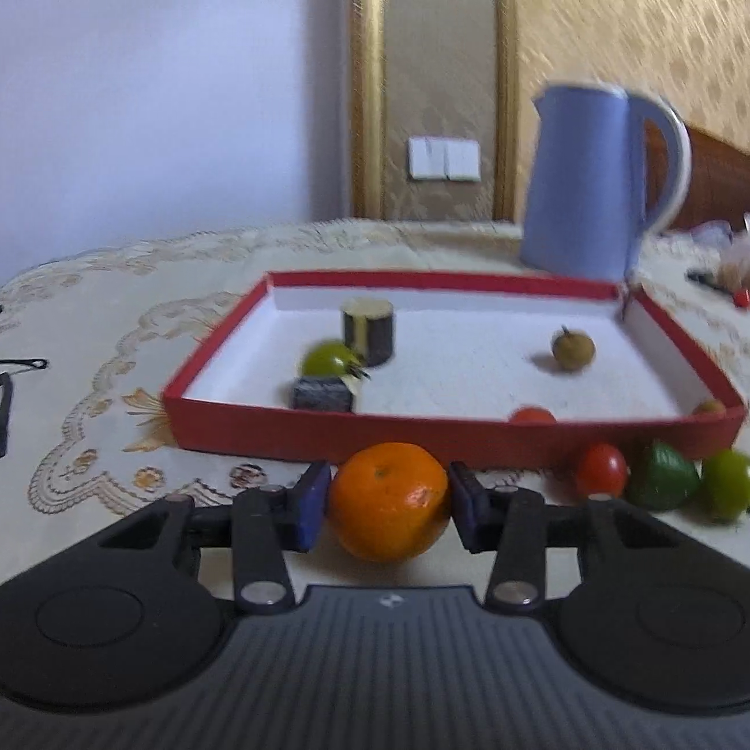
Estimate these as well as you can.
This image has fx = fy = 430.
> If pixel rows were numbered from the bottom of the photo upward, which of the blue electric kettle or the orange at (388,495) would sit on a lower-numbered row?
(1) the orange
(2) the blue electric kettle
1
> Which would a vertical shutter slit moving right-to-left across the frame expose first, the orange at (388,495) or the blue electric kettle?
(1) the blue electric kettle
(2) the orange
1
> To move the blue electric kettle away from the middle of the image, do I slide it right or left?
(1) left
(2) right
2
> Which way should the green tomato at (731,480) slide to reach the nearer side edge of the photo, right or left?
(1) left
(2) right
2
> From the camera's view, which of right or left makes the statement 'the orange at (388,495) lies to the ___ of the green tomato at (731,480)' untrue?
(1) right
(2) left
1
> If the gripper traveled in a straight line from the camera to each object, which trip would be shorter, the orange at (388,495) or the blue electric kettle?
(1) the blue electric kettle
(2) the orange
2
